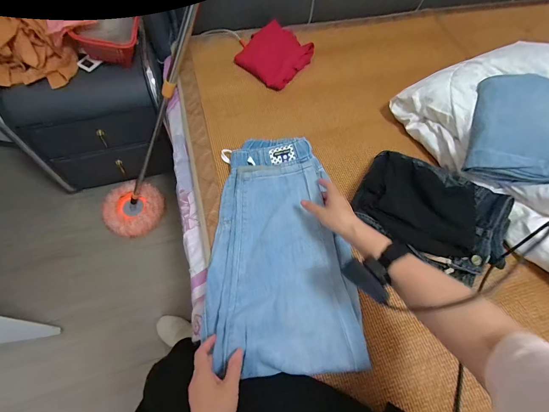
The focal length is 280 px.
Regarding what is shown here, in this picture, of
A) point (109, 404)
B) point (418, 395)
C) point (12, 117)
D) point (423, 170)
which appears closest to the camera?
point (418, 395)

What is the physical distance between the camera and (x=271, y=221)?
0.556 meters

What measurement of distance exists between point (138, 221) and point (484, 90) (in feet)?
3.589

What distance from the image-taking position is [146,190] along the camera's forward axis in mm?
1086

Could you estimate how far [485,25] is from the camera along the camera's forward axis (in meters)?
1.021

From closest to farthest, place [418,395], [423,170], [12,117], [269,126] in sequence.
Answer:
[418,395] → [423,170] → [269,126] → [12,117]

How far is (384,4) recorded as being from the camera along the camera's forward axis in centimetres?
102.0

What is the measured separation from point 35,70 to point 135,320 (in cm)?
85.5

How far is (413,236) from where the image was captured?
515 mm

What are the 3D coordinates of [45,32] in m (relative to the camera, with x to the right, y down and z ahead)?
(-0.629, -0.474, 0.777)

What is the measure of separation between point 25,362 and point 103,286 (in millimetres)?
287

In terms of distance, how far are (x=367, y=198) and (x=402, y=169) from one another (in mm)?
98

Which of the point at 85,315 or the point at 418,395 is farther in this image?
the point at 85,315

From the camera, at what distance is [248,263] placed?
51.8 cm

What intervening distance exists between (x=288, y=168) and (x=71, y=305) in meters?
0.929

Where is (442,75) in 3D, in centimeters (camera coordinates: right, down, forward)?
(38.4, -29.7, 64.6)

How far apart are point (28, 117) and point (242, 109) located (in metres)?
0.629

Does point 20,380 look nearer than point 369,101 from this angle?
No

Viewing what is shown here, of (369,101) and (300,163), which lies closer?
(300,163)

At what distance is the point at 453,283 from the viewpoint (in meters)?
0.342

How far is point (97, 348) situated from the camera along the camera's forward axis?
985mm

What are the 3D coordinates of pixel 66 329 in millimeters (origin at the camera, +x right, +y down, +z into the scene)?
(-694, 413, 946)

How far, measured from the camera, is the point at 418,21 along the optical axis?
88.9 centimetres
